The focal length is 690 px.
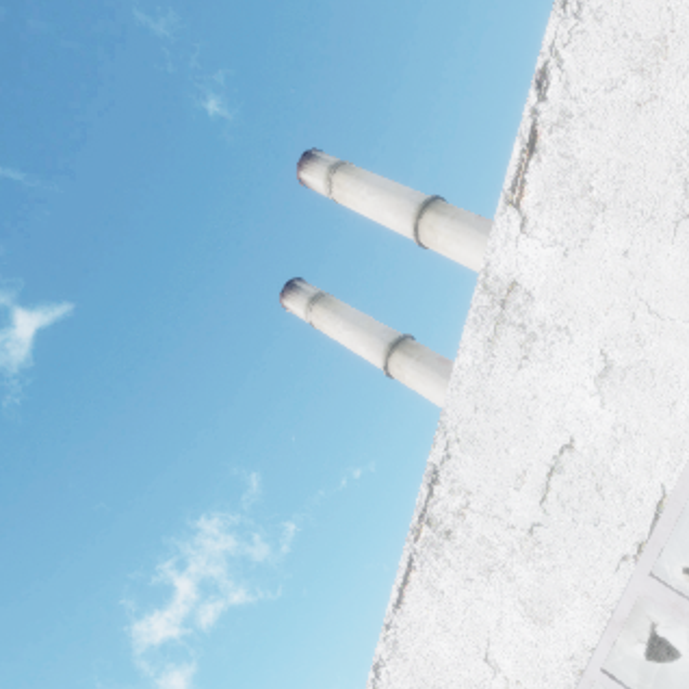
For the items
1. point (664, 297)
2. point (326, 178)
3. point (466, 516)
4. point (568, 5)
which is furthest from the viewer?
point (326, 178)

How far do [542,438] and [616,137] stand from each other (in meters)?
3.00

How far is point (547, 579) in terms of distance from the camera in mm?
7330

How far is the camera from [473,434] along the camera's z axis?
7.83m

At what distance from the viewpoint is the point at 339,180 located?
36.2 m

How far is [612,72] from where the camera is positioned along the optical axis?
618 centimetres

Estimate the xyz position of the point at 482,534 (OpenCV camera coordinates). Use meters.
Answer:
(1.67, 2.28, 7.93)

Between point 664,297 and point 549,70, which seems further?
point 549,70

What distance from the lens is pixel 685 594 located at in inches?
246

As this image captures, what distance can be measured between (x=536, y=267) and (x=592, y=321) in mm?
818

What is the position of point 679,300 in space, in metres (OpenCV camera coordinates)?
(3.00, -0.39, 5.92)

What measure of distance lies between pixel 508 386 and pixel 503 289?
3.42 feet

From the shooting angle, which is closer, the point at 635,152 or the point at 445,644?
the point at 635,152

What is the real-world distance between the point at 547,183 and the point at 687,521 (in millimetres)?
15636

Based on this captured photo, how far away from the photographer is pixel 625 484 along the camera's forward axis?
6493mm

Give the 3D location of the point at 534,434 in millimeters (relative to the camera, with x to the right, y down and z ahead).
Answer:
(2077, 981, 7222)

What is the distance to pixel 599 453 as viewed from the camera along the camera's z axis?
21.9 ft

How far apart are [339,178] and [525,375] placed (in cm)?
3024

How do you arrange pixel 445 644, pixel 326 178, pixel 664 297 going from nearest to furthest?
pixel 664 297 → pixel 445 644 → pixel 326 178

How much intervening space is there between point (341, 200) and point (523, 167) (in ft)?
99.1

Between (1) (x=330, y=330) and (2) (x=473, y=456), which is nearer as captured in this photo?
(2) (x=473, y=456)

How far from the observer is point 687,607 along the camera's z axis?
617cm

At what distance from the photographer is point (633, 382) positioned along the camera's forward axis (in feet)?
20.7
